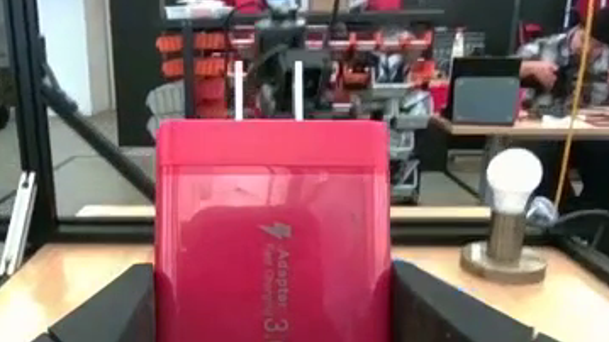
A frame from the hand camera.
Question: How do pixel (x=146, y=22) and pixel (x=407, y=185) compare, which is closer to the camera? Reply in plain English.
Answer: Out of pixel (x=146, y=22) and pixel (x=407, y=185), closest to the camera is pixel (x=407, y=185).

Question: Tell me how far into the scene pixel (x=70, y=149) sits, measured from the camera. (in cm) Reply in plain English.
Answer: The depth at pixel (x=70, y=149) is 363 cm.

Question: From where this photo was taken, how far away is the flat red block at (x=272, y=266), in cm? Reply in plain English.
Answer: The depth at the flat red block at (x=272, y=266) is 10 cm.

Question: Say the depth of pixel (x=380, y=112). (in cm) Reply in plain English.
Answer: By my estimate, pixel (x=380, y=112) is 230 cm from the camera.

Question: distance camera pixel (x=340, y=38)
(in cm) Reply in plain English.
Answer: The z-distance from the camera to pixel (x=340, y=38) is 228 cm.

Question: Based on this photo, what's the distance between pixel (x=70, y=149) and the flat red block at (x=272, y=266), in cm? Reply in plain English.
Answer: A string stretched from pixel (x=70, y=149) to the flat red block at (x=272, y=266) would measure 389 cm.

